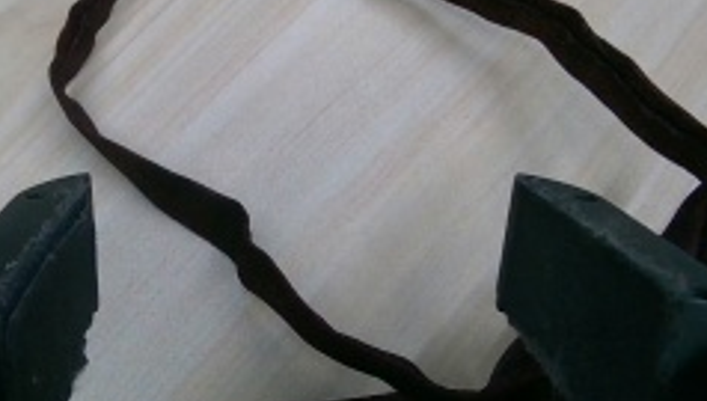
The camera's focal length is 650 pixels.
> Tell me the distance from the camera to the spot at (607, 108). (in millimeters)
Roughly 173 mm.
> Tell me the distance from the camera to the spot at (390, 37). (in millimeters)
Roughly 177 mm.
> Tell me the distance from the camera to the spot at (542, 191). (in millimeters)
Roughly 100 mm.
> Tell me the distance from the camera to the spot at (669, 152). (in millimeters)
Roughly 166 mm.
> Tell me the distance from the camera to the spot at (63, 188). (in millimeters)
Roughly 88 mm.
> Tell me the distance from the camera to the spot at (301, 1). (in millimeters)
Roughly 180 mm.
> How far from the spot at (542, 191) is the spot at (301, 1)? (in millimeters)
roughly 105 mm
